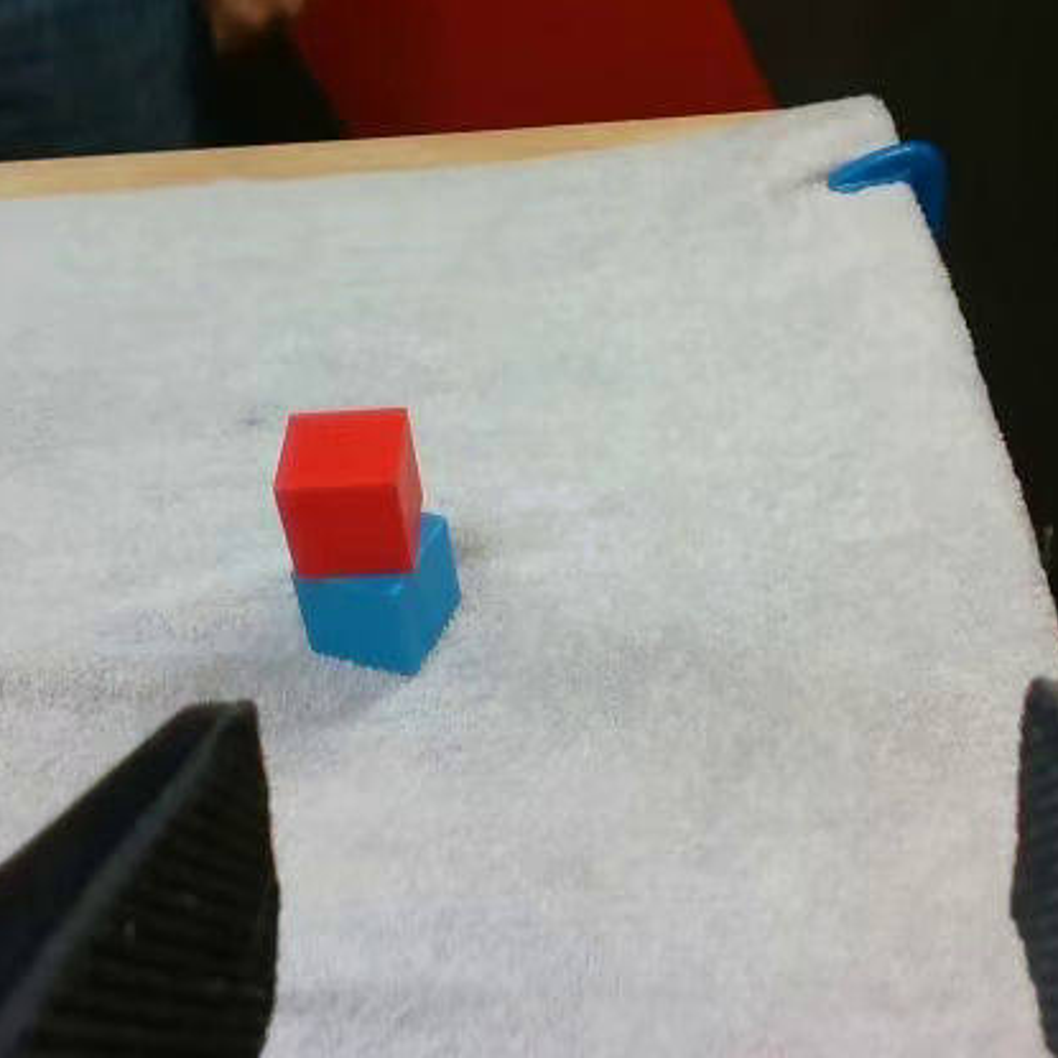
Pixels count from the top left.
How wide does the hand have to open to take the red cube located at 347,470? -> 4.6 centimetres.
For this image, determine the depth of the blue cube located at 381,623. -> 51.0 centimetres.
From where this photo was taken, how far away is the red cube located at 347,470? -> 48.8 centimetres.
